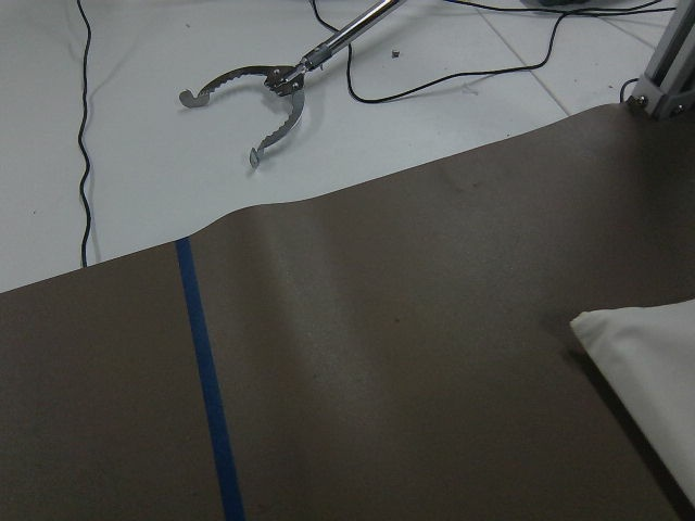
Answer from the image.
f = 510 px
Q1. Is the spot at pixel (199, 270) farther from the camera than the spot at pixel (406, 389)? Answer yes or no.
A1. yes

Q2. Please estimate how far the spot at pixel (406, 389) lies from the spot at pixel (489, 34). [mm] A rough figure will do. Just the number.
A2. 523

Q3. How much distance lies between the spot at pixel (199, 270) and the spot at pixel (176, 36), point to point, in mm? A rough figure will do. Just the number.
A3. 476

